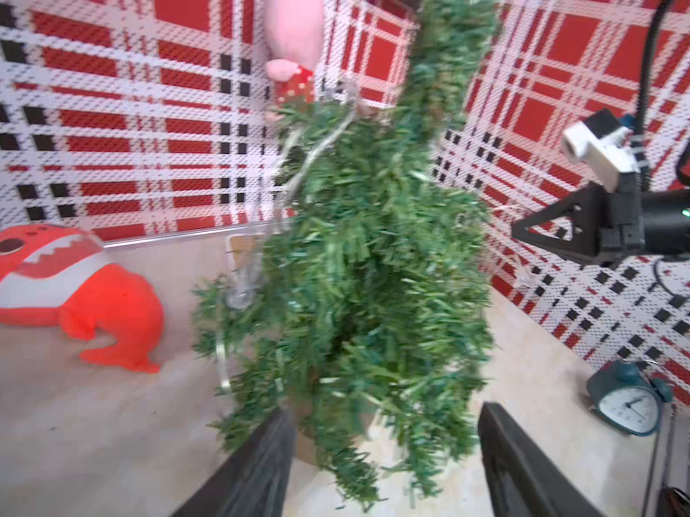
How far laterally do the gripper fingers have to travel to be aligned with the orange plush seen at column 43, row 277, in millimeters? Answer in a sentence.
To be in line with the orange plush seen at column 43, row 277, the fingertips should slide 352 mm to the left.

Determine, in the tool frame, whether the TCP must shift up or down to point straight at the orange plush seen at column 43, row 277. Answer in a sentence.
In the tool frame, pointing straight at the orange plush seen at column 43, row 277 requires the gripper to move down.

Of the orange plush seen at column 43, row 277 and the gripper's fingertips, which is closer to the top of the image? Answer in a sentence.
The orange plush seen at column 43, row 277 is closer to the top edge than the gripper's fingertips.

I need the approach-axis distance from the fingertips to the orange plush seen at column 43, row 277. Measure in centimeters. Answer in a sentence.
The remaining forward travel before the fingers are even with the orange plush seen at column 43, row 277 is 19.5 cm.

